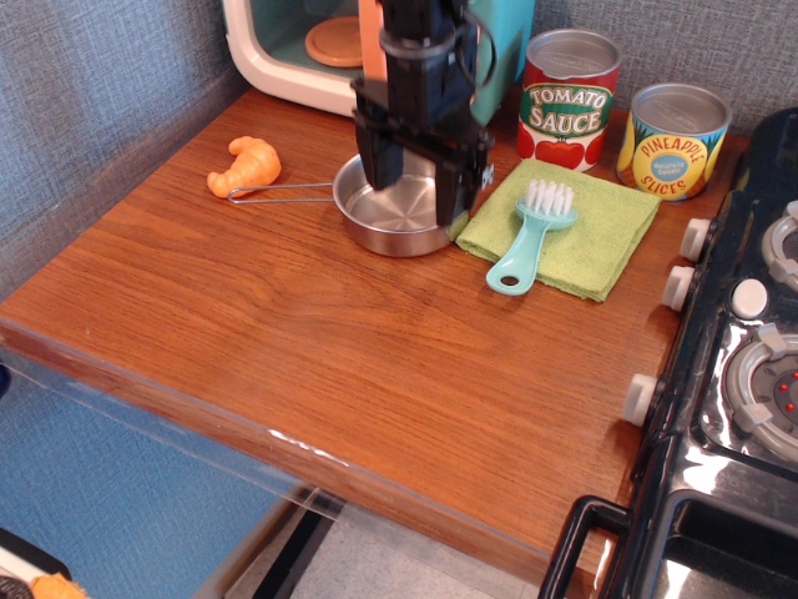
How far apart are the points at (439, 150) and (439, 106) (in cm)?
2.5
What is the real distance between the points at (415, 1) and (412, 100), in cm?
5.5
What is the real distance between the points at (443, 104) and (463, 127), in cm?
1.9
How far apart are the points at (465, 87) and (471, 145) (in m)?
0.044
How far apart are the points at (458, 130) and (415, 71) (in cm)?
3.9
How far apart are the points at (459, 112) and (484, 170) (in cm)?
3.6
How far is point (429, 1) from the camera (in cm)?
36.7
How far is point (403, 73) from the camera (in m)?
0.402
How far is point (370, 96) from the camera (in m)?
0.438
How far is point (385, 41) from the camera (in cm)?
39.1
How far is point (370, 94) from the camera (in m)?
0.440
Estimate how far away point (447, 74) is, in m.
0.408
